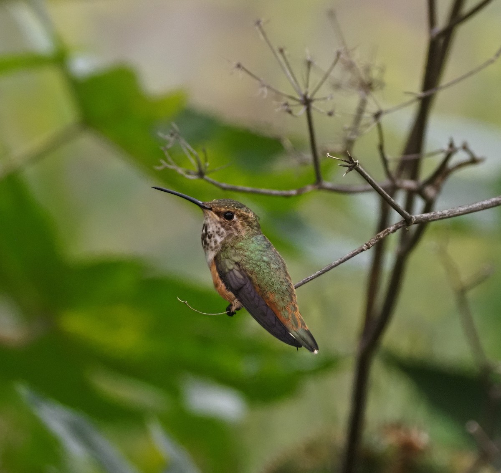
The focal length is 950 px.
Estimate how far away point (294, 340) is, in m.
0.281
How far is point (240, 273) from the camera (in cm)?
30.7
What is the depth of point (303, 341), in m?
0.284
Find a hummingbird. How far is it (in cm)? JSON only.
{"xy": [250, 269], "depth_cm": 31.0}
